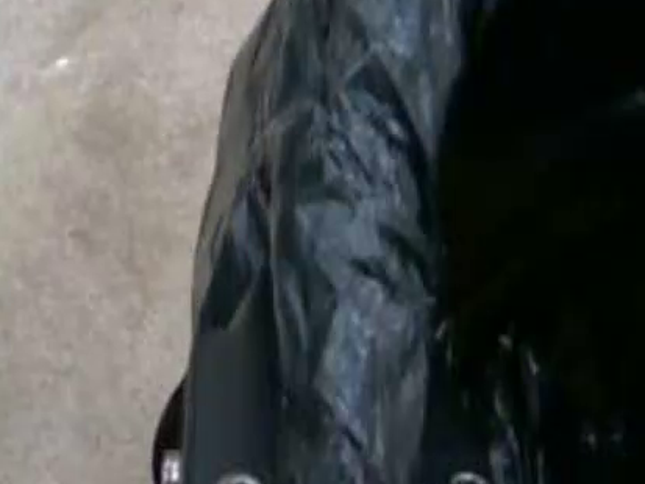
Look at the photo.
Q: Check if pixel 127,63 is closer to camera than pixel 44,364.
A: No.
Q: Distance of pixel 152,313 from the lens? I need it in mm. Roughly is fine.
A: 501 mm.
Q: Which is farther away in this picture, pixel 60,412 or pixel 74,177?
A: Pixel 74,177.
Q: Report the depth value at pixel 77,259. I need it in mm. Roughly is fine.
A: 505 mm.
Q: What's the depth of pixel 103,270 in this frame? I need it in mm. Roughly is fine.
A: 506 mm.
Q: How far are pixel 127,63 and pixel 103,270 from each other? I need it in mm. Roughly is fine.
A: 154 mm.
